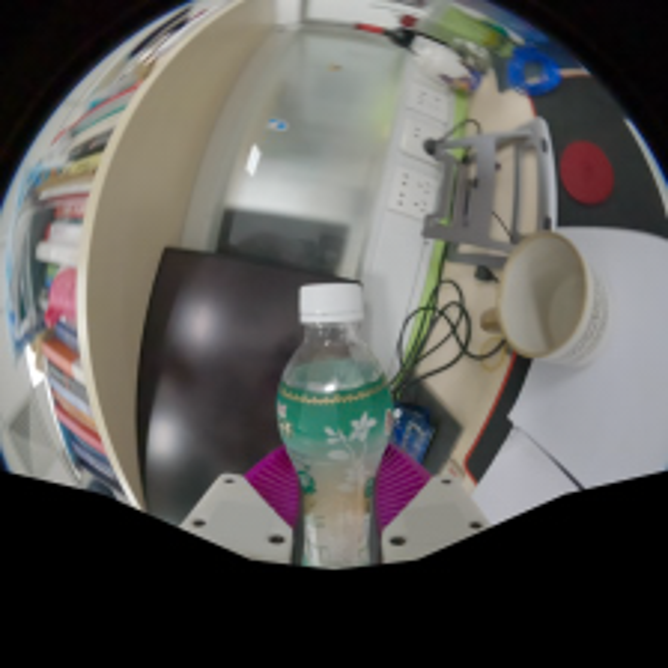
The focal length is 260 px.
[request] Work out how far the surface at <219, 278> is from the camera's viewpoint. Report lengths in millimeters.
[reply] 340 mm.
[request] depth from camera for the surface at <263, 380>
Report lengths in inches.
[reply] 13.8 in.
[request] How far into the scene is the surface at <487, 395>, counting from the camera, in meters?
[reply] 0.276 m.
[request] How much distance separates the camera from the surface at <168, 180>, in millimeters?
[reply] 266 mm.
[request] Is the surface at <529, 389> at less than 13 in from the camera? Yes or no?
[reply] Yes.
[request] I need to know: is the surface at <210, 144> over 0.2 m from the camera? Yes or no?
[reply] Yes.
